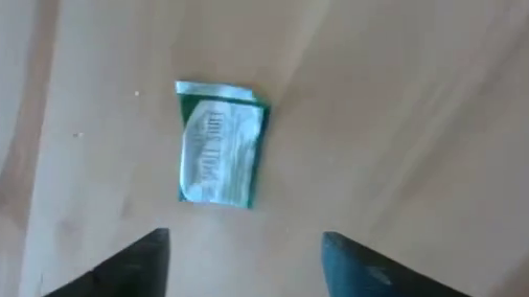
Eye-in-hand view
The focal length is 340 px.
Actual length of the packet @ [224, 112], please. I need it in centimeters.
5.0
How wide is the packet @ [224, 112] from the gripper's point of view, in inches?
1.3
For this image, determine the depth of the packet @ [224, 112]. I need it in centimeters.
13.1
